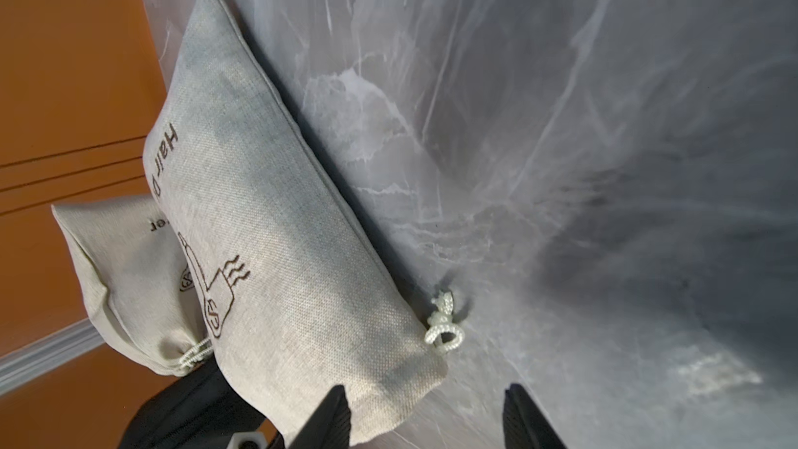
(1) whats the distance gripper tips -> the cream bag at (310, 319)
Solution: About 7.5cm
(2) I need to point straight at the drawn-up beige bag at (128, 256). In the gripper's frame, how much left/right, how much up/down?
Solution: Left: 34.5cm and down: 12.0cm
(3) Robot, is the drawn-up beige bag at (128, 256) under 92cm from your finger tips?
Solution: Yes
